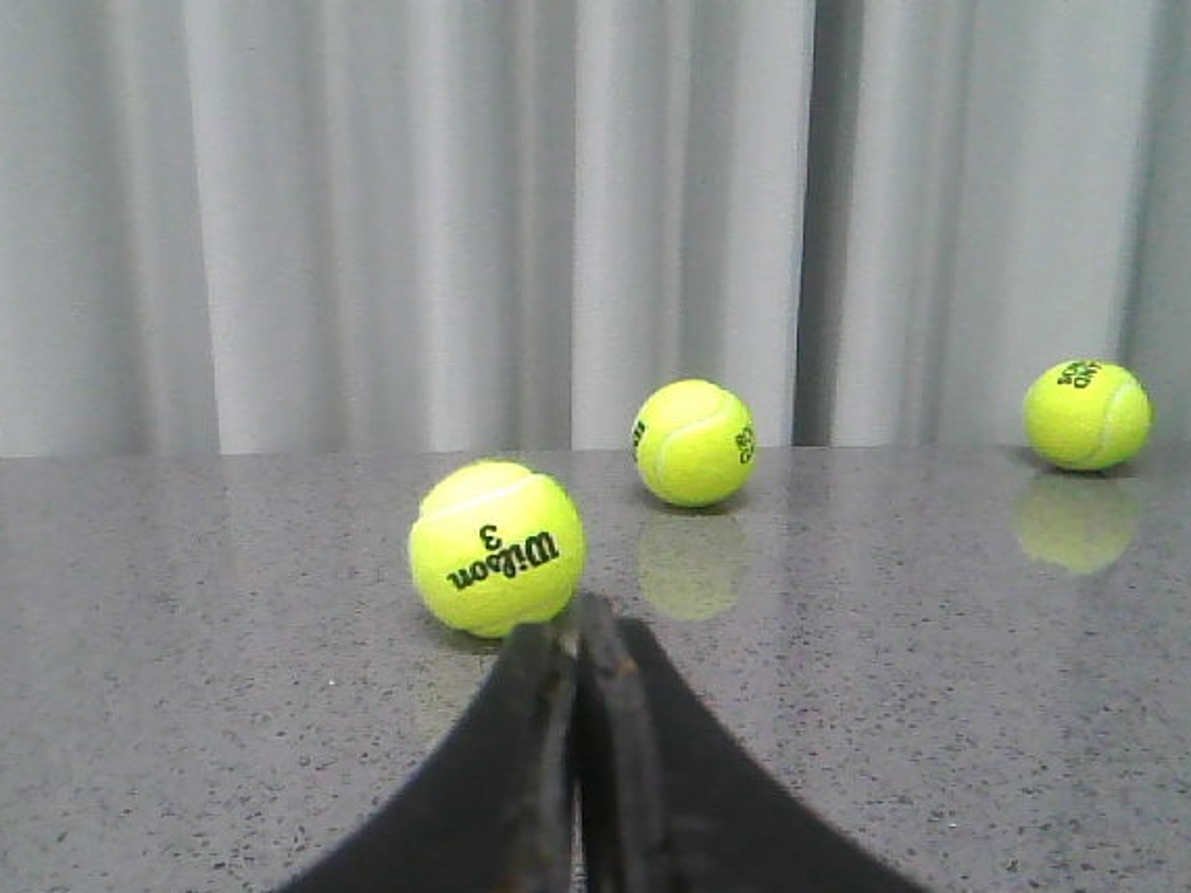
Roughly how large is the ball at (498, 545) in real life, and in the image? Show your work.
Physical size: about 6.6 cm
Endpoints: (467, 632), (527, 467)
Size in the image = sqrt((527 - 467)^2 + (632 - 467)^2) = 176 px
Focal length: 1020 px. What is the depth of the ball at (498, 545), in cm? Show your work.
Depth = focal length * physical size / size in the image = 1020 * 6.6 / 176 = 38.2 cm
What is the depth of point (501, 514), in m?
0.38
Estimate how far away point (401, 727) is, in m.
0.34
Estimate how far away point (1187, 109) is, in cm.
66.0
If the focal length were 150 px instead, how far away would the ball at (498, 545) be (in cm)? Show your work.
Depth = focal length * physical size / size in the image = 150 * 6.6 / 176 = 5.6 cm
